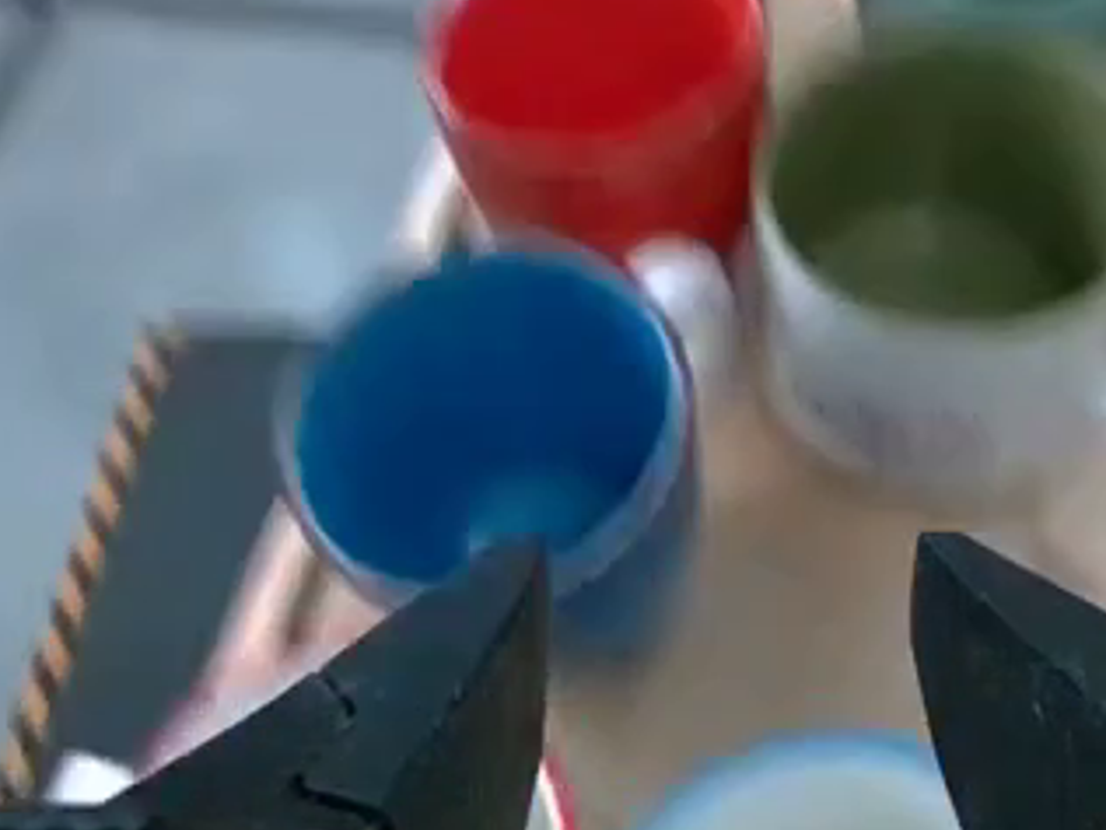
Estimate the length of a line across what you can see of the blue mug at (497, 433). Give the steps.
True size ≈ 8.8 cm
Edge pixels: (291, 387), (694, 477)
Apparent size = sqrt((694 - 291)^2 + (477 - 387)^2) = 413 px
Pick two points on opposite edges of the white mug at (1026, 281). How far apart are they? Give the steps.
True size ≈ 11.3 cm
Edge pixels: (1014, 32), (1036, 469)
Apparent size = sqrt((1036 - 1014)^2 + (469 - 32)^2) = 438 px
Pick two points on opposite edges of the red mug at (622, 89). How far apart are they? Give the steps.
True size ≈ 8.5 cm
Edge pixels: (432, 89), (764, 89)
Apparent size = 764 - 432 = 332 px
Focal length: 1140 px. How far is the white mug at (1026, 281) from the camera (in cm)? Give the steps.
Depth = focal length * true size / apparent size = 1140 * 11.3 / 438 = 29.4 cm
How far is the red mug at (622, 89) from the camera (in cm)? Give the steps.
Depth = focal length * true size / apparent size = 1140 * 8.5 / 332 = 29.2 cm
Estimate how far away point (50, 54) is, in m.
1.850
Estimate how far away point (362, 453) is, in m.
0.258
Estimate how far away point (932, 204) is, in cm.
31.8
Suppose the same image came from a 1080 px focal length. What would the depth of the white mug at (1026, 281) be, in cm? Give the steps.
Depth = focal length * true size / apparent size = 1080 * 11.3 / 438 = 27.9 cm
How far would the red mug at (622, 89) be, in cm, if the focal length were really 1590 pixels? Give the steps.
Depth = focal length * true size / apparent size = 1590 * 8.5 / 332 = 40.7 cm
